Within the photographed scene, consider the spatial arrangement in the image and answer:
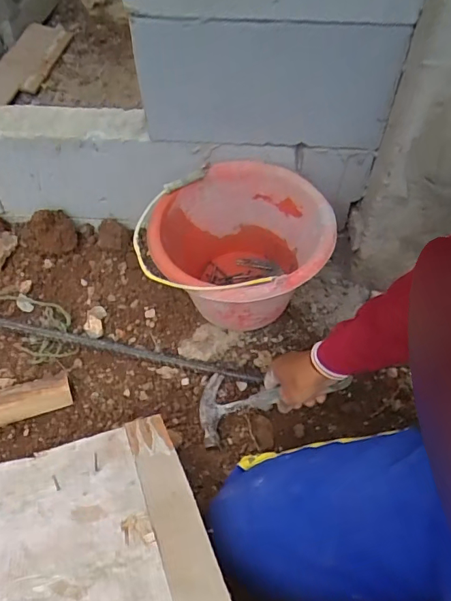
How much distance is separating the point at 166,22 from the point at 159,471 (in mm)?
610

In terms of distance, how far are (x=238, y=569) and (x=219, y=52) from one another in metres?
0.710

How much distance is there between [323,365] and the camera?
0.606m

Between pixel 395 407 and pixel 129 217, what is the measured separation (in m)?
0.646

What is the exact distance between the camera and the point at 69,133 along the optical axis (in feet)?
2.858

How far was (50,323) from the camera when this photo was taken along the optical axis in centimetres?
90.2

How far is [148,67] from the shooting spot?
0.747 m

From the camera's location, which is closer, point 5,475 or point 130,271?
point 5,475

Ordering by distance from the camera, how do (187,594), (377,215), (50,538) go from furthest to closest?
1. (377,215)
2. (50,538)
3. (187,594)

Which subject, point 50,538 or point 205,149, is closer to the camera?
point 50,538

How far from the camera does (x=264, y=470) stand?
611 millimetres

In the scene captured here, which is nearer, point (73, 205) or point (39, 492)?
point (39, 492)

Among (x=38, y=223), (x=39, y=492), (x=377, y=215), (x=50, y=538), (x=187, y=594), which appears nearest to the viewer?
(x=187, y=594)

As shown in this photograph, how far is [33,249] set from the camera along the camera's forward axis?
1006 millimetres

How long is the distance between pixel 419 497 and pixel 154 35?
0.683m

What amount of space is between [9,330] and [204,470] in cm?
45.5

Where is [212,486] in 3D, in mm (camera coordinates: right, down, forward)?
(-19, 278, 716)

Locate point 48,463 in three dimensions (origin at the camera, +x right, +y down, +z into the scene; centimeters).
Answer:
(-23.9, 21.9, 64.6)

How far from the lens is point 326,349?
60.0cm

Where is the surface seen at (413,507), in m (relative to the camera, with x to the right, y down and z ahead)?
(0.186, 0.204, 0.472)

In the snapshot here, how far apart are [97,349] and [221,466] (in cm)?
31.0

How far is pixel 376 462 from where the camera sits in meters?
0.515

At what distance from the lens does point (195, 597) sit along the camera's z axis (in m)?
0.464
